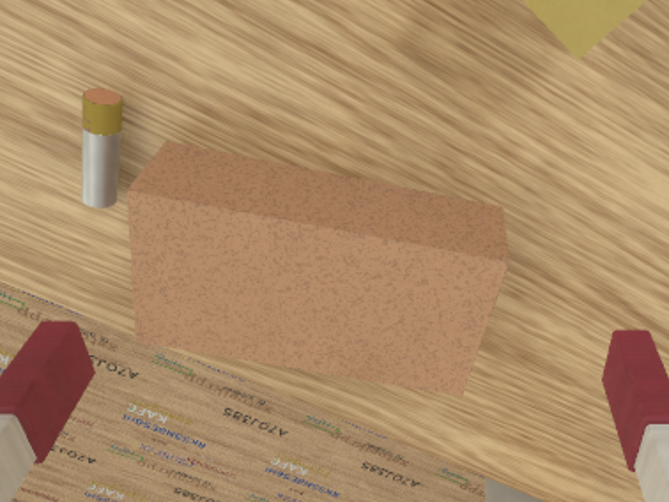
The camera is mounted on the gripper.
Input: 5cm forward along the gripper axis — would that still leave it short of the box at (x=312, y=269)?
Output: Yes
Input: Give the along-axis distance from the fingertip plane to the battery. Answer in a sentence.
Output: Along the gripper's pointing direction, the battery lies ahead of the fingertips by 13.8cm.
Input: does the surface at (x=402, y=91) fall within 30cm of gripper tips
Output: Yes
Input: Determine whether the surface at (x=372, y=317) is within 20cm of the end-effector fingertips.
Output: Yes
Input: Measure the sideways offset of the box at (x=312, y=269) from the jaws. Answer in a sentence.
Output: The horizontal offset in the image from the tool tip to the box at (x=312, y=269) is 2.9cm to the left.
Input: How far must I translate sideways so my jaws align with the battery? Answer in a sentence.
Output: To be in line with the battery, the fingertips should slide 11.5cm to the left.
